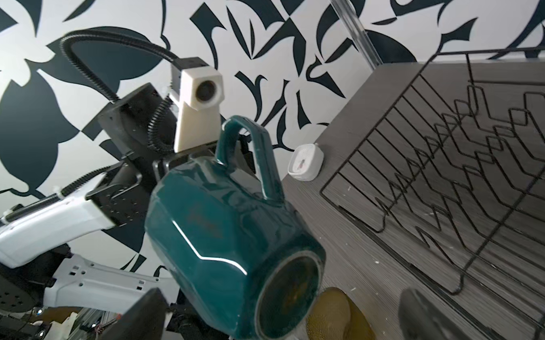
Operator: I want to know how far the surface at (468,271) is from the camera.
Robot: 36.0 centimetres.
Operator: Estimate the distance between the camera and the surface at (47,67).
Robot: 61.2 centimetres.
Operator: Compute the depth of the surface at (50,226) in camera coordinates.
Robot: 38.0 centimetres.
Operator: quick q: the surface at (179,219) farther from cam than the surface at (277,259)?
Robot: Yes.
